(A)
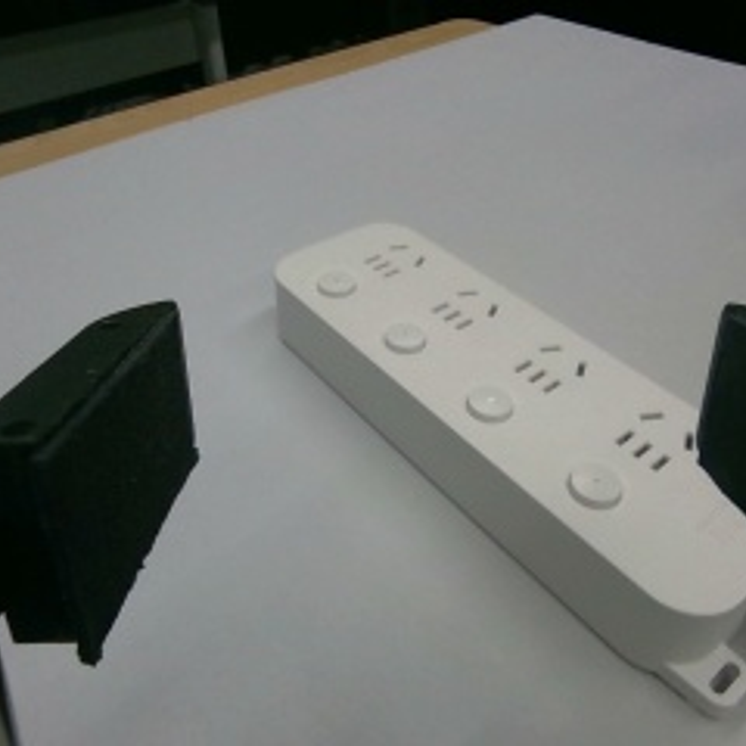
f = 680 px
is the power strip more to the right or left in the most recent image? right
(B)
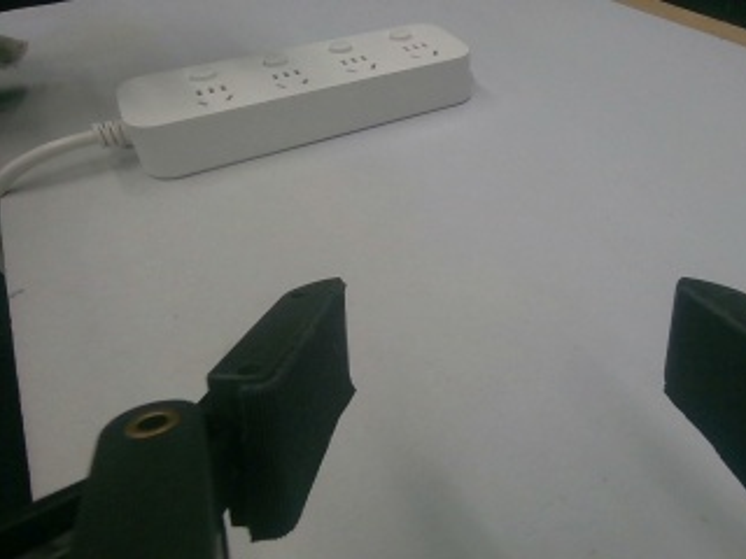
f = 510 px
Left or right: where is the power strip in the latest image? left
